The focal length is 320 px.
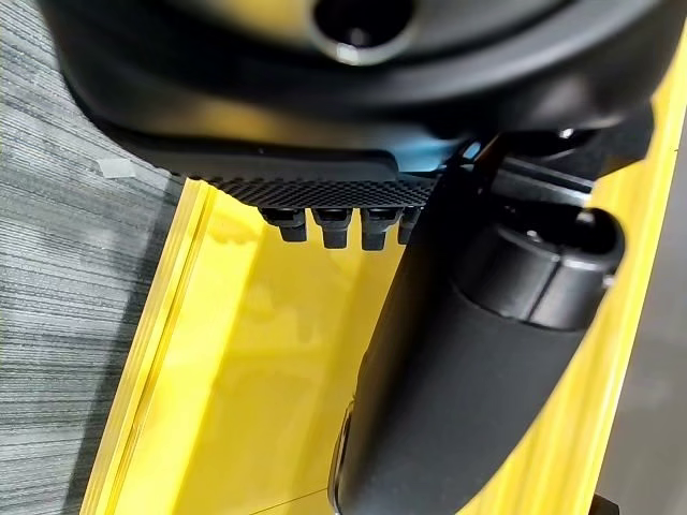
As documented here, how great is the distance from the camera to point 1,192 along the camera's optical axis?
354 mm

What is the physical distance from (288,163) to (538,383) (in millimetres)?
63

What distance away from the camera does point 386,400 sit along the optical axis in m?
0.068

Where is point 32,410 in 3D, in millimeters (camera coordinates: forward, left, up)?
(406, 413, -178)

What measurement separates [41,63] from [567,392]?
0.577 m

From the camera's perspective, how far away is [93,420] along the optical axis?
0.457 m

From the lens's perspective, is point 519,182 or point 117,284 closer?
point 519,182

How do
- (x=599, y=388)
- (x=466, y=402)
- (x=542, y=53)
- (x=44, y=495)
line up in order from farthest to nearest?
1. (x=44, y=495)
2. (x=599, y=388)
3. (x=466, y=402)
4. (x=542, y=53)

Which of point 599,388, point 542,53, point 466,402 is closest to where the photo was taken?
point 542,53

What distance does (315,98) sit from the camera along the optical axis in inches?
1.83

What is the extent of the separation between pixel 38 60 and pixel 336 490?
0.532 meters

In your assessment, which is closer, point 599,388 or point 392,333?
point 392,333

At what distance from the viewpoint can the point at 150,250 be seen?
1.547 ft

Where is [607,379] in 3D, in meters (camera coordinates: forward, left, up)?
(0.135, -0.103, -0.045)

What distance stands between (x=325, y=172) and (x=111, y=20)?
38 mm

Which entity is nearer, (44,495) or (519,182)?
(519,182)

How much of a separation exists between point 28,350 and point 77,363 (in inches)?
2.19

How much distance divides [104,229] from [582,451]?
0.535 m

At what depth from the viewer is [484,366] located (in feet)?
0.190

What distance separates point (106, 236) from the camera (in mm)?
433

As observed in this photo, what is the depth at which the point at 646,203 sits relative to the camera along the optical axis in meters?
0.146

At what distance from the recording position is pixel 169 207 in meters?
0.478

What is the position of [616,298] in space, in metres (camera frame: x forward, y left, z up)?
(0.141, -0.112, -0.012)
